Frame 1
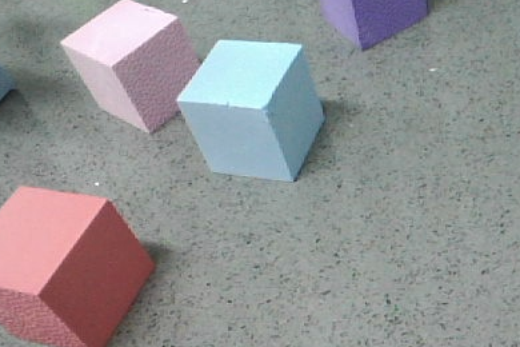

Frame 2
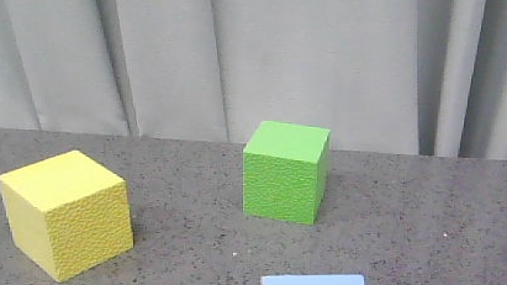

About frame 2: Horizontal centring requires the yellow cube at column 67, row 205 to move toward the right.
